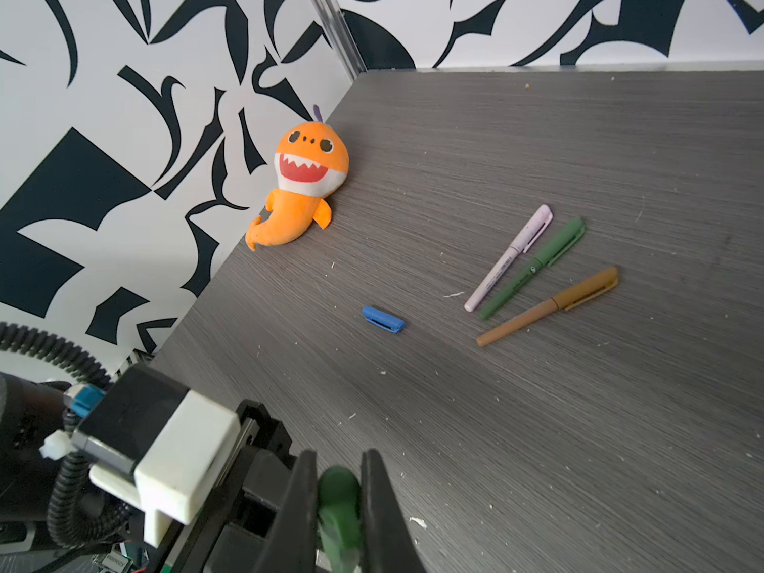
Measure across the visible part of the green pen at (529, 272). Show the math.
Actual span ~ 13.8 cm
Edges: (482, 318), (583, 221)
Apparent span = sqrt((583 - 482)**2 + (318 - 221)**2) = 140 px
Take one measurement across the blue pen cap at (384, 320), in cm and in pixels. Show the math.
Actual span ~ 5.5 cm
Edges: (362, 311), (402, 328)
Apparent span = sqrt((402 - 362)**2 + (328 - 311)**2) = 43 px
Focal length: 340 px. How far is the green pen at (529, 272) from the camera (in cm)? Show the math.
Distance from the camera = focal length * actual span / apparent span = 340 * 13.8 / 140 = 33.5 cm
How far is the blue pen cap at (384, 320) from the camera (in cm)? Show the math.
Distance from the camera = focal length * actual span / apparent span = 340 * 5.5 / 43 = 43.5 cm
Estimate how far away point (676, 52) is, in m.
0.40
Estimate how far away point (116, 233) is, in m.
0.59
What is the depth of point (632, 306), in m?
0.30
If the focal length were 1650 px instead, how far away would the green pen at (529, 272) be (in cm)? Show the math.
Distance from the camera = focal length * actual span / apparent span = 1650 * 13.8 / 140 = 162.6 cm
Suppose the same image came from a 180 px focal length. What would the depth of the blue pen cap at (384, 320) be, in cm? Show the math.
Distance from the camera = focal length * actual span / apparent span = 180 * 5.5 / 43 = 23.0 cm
